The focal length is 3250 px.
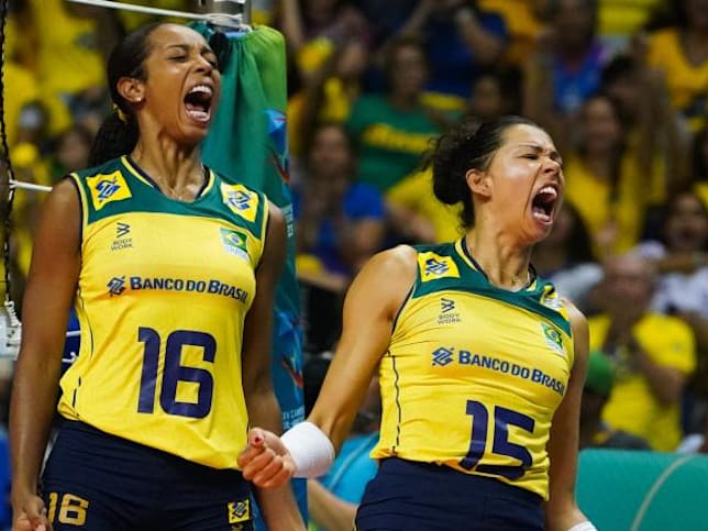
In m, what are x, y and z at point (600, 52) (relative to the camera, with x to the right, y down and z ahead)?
(1.59, -1.38, 21.00)

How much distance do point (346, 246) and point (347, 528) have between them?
7.28 metres

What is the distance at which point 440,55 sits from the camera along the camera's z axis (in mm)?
21251

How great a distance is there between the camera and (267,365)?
8.40 m

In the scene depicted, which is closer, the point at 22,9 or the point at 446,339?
the point at 446,339

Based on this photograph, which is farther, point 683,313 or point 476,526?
point 683,313

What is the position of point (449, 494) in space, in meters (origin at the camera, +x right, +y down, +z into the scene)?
(0.23, 0.55, 7.77)

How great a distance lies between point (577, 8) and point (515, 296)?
1247 centimetres

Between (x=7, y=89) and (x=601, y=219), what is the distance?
3.76 meters

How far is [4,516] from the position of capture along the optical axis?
48.1ft

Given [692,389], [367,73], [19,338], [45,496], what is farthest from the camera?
[367,73]

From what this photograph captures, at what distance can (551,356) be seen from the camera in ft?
26.7

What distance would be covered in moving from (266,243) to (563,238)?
10093mm

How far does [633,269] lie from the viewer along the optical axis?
16.9 metres

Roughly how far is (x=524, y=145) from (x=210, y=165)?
1.72 meters

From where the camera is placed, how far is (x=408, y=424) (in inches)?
312

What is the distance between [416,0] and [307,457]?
13767mm

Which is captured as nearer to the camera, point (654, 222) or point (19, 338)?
point (19, 338)

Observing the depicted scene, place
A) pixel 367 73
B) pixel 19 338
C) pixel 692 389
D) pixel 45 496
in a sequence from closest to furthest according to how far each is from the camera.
pixel 45 496
pixel 19 338
pixel 692 389
pixel 367 73

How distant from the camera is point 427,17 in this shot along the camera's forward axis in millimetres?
20891

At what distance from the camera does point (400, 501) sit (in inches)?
308

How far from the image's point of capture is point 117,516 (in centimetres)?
765

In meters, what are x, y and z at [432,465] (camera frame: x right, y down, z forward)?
(0.19, 0.48, 7.84)
